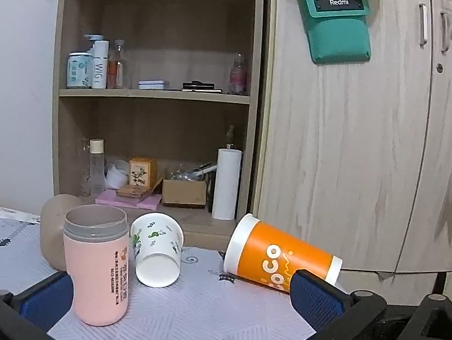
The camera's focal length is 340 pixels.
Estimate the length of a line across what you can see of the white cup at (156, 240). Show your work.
Actual size ≈ 9.8 cm
Edges: (156, 213), (156, 288)
Apparent size = 288 − 213 = 75 px
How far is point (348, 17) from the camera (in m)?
0.537
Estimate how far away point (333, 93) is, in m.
0.621
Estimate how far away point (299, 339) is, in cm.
31.6
